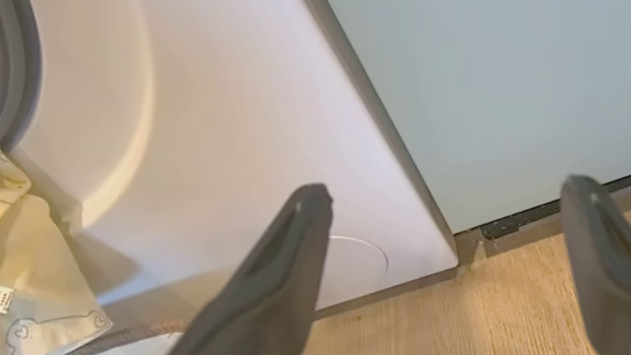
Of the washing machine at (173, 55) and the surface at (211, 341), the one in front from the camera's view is the surface at (211, 341).
